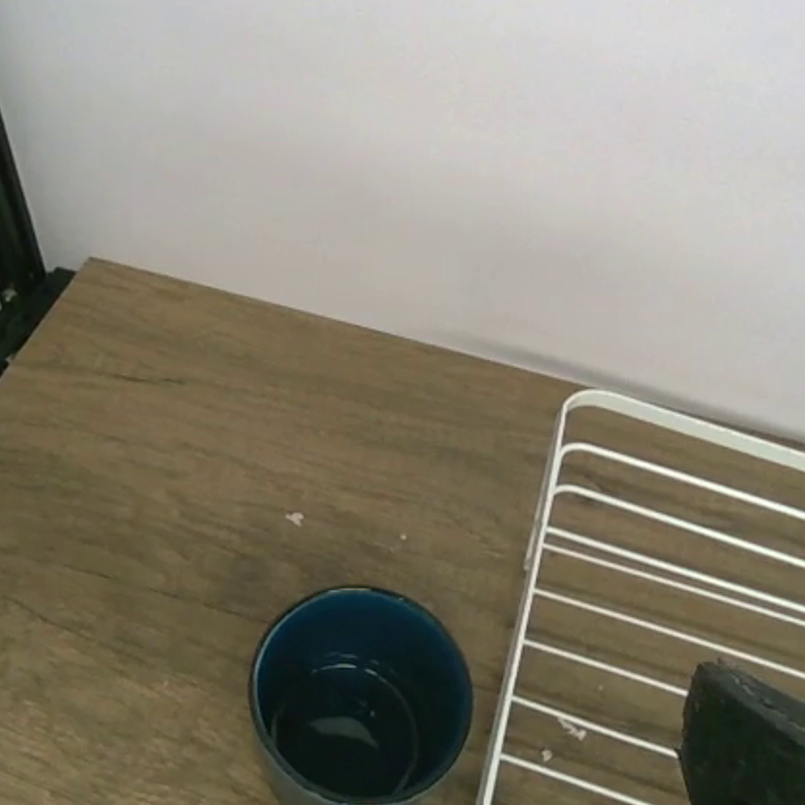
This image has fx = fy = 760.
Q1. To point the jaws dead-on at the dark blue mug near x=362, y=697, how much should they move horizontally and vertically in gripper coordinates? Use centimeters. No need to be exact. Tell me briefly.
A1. Go 2 cm right and 20 cm down.

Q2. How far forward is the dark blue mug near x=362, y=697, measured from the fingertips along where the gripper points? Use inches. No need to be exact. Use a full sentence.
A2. To be level with the dark blue mug near x=362, y=697, the gripper must still advance 9 in.

